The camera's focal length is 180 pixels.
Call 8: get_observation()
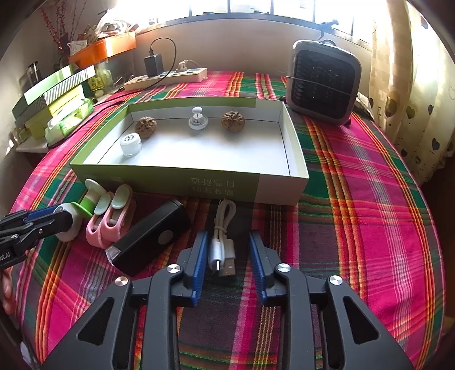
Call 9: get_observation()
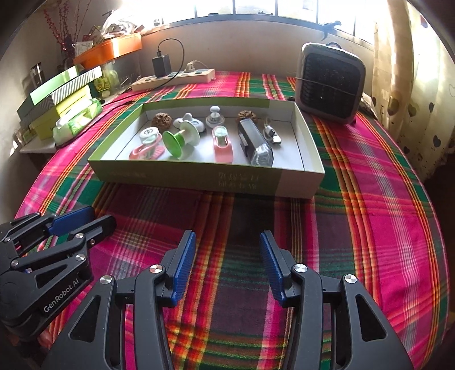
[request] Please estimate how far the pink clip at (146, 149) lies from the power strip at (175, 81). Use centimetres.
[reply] Approximately 34 cm.
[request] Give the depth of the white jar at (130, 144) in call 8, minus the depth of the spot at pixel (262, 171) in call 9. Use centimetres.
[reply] 5 cm.
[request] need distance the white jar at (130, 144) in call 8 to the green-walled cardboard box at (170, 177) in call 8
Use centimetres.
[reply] Approximately 10 cm.
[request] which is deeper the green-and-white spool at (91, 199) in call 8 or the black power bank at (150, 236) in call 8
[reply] The green-and-white spool.
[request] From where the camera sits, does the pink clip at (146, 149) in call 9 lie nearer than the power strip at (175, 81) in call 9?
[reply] Yes.
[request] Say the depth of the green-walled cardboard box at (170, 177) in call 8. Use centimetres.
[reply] Approximately 13 cm.
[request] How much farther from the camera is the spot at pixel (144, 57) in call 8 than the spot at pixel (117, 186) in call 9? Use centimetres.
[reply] 30 cm.
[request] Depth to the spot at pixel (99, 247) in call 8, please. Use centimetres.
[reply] Approximately 12 cm.
